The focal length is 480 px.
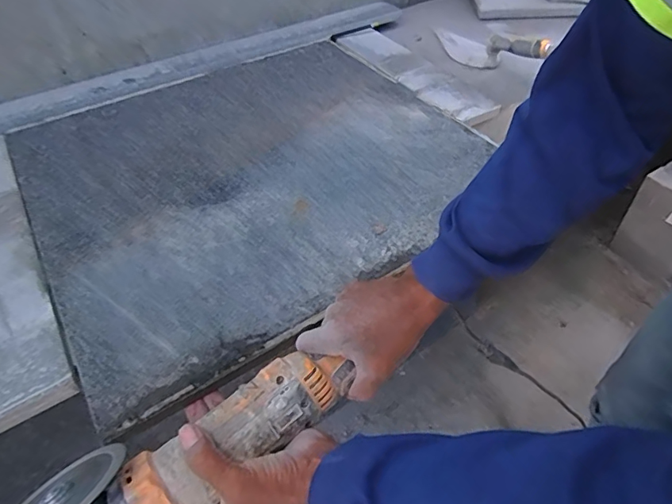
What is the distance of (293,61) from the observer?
3.037 feet

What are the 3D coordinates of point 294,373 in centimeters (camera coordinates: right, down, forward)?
(-3.6, 10.7, 43.6)

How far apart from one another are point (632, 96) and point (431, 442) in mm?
285

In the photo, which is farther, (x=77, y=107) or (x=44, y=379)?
(x=77, y=107)

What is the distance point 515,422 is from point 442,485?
3.597 feet

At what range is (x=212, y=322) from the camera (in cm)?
51.4

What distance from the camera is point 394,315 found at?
0.43 meters

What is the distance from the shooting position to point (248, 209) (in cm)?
63.1

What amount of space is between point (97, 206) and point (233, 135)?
0.22 metres

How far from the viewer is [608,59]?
321 millimetres

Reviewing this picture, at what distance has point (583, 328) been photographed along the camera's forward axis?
143.9cm

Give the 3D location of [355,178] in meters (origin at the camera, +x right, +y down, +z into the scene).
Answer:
(0.027, -0.104, 0.670)

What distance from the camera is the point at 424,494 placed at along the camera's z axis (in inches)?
12.60

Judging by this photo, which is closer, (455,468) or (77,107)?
(455,468)

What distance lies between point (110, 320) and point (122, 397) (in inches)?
3.78

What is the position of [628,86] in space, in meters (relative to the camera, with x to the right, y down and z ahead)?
(0.205, -0.116, 0.323)

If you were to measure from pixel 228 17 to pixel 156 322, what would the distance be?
0.70m

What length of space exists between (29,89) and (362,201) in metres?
0.63

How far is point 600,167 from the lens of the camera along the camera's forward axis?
1.162ft

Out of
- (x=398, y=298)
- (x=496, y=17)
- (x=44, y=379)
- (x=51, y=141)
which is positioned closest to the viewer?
(x=398, y=298)

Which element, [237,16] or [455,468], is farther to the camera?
[237,16]

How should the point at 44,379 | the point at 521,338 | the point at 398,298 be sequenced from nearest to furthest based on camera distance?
1. the point at 398,298
2. the point at 44,379
3. the point at 521,338

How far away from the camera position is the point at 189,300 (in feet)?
1.74
